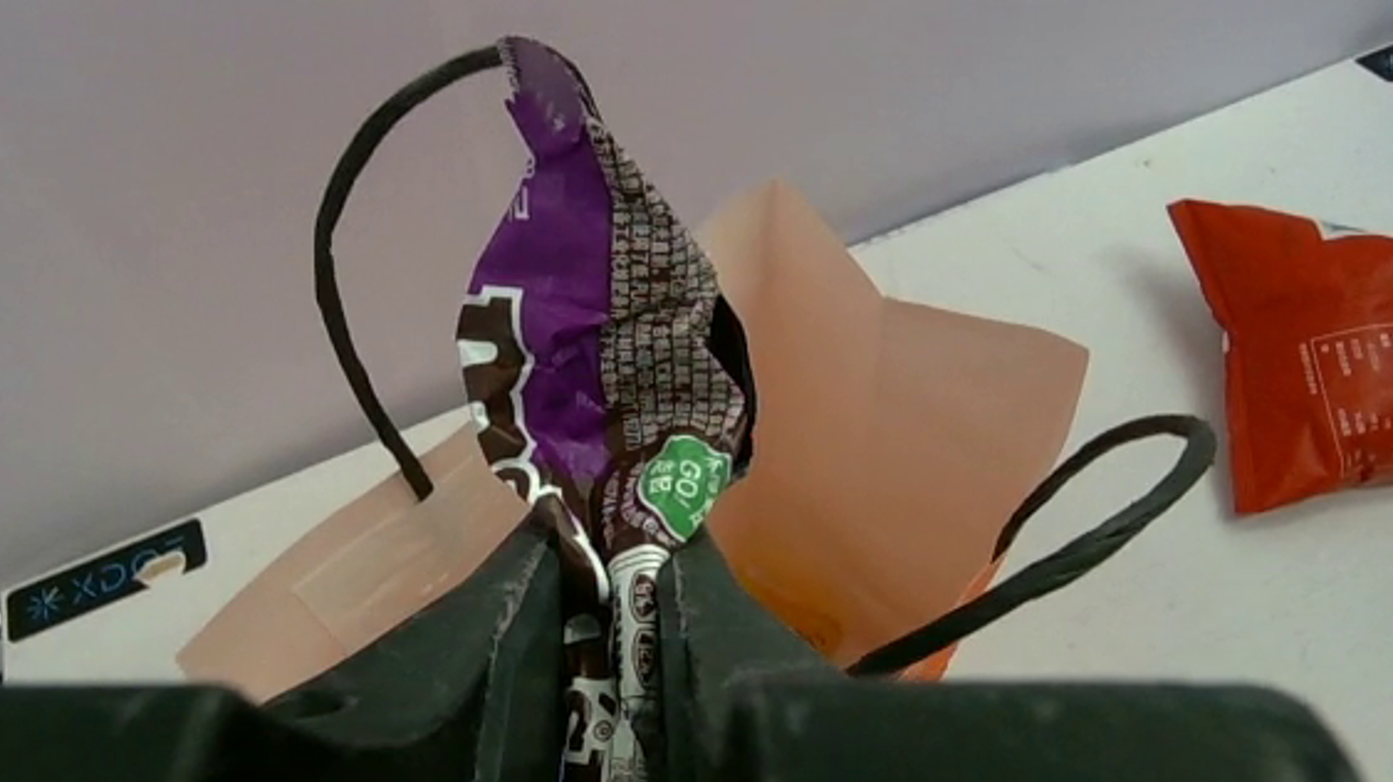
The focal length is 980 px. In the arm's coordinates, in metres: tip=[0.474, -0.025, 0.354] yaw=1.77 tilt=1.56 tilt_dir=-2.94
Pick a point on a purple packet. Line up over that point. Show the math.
Purple packet: at (607, 407)
Where the gripper would land: (617, 531)
Gap right in the image: about 0.003 m
Gap up in the image: about 0.000 m
Image right, in the arm's axes = (cos(yaw), sin(yaw)) = (cos(1.77), sin(1.77)) = (-0.198, 0.980)
Image up, in the arm's axes = (-sin(yaw), cos(yaw)) = (-0.980, -0.198)
Move = gap right * image right + gap up * image up = 0.003 * (-0.198, 0.980) + 0.000 * (-0.980, -0.198) = (-0.001, 0.003) m
Target = tip + move = (0.474, -0.025) + (-0.001, 0.003) = (0.473, -0.022) m
Length of the move = sqrt((-0.001)^2 + 0.003^2) = 0.003 m
Lined up before moving (within 0.02 m)? 0.003 < 0.02, so yes
